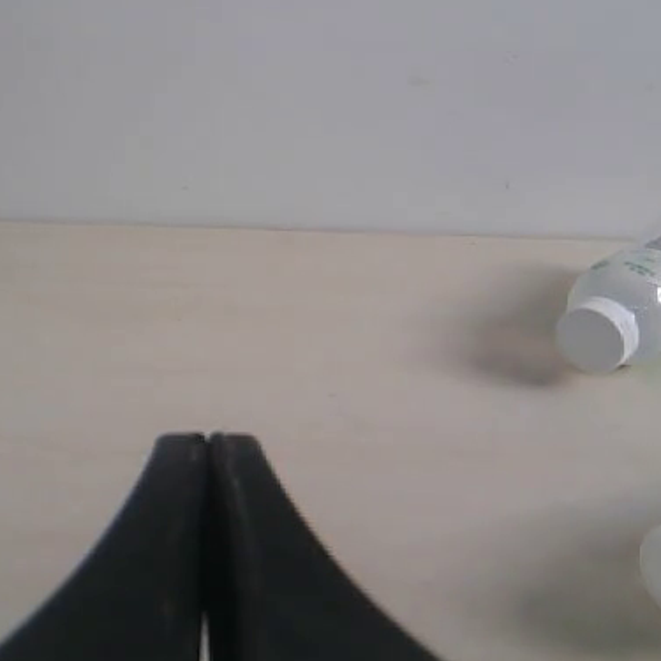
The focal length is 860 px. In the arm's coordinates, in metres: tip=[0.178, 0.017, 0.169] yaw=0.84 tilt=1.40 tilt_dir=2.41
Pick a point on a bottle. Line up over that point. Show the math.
Bottle: pixel (630, 304)
Spot straight below the gripper: below the picture
Offset right in the picture ≈ 0.241 m
Offset up in the picture ≈ 0.332 m
Picture right, in the arm's axes = (cos(yaw), sin(yaw)) = (cos(0.84), sin(0.84)) = (0.667, 0.745)
Picture up, in the arm's axes = (-sin(yaw), cos(yaw)) = (-0.745, 0.667)
Move = offset right × picture right + offset up × picture up = 0.241 × (0.667, 0.745) + 0.332 × (-0.745, 0.667) = (-0.087, 0.401) m
Target = tip + move = (0.178, 0.017) + (-0.087, 0.401) = (0.091, 0.418) m
Length of the move = √((-0.087)² + 0.401²) = 0.410 m
Lined up before the move (within 0.02 m)? 0.410 ≥ 0.02, so no
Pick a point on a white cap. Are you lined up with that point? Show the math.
White cap: pixel (600, 335)
Spot straight below the gripper: below the picture
Offset right in the picture ≈ 0.221 m
Offset up in the picture ≈ 0.316 m
Picture right, in the arm's axes = (cos(yaw), sin(yaw)) = (cos(0.84), sin(0.84)) = (0.667, 0.745)
Picture up, in the arm's axes = (-sin(yaw), cos(yaw)) = (-0.745, 0.667)
Move = offset right × picture right + offset up × picture up = 0.221 × (0.667, 0.745) + 0.316 × (-0.745, 0.667) = (-0.088, 0.375) m
Target = tip + move = (0.178, 0.017) + (-0.088, 0.375) = (0.090, 0.392) m
Length of the move = √((-0.088)² + 0.375²) = 0.385 m
Lined up (within 0.02 m)? 0.385 ≥ 0.02, so no
